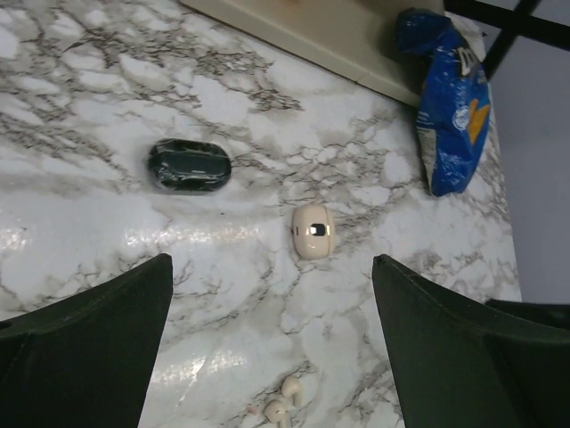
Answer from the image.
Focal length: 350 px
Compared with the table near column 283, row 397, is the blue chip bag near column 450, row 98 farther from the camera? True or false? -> true
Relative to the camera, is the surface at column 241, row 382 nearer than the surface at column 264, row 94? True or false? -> true
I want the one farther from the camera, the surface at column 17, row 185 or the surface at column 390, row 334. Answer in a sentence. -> Of the pair the surface at column 17, row 185 and the surface at column 390, row 334, the one farther out is the surface at column 17, row 185.
